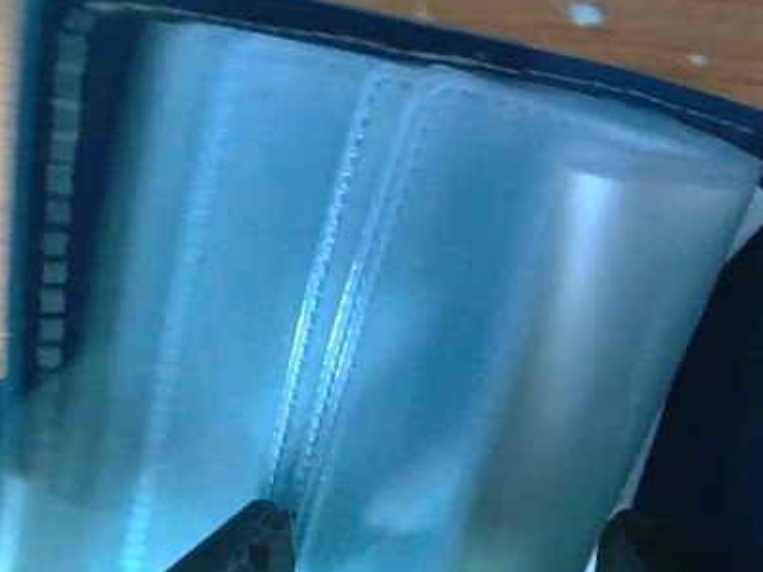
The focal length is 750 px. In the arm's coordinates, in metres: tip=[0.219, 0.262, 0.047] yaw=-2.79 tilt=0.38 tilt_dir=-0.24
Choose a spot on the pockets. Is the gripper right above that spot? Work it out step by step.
Pockets: at (404, 305)
Going straight down, the gripper lands at: (452, 536)
Gap right in the image ≈ -0.003 m
Gap up in the image ≈ 0.033 m
Image right, in the arm's axes = (cos(yaw), sin(yaw)) = (cos(-2.79), sin(-2.79)) = (-0.939, -0.344)
Image up, in the arm's axes = (-sin(yaw), cos(yaw)) = (0.344, -0.939)
Move = gap right × image right + gap up × image up = -0.003 × (-0.939, -0.344) + 0.033 × (0.344, -0.939) = (0.014, -0.030) m
New position = tip + move = (0.219, 0.262) + (0.014, -0.030) = (0.233, 0.232) m
Length of the move = √(0.014² + (-0.030)²) = 0.033 m
Lined up (within 0.02 m)? 0.033 ≥ 0.02, so no
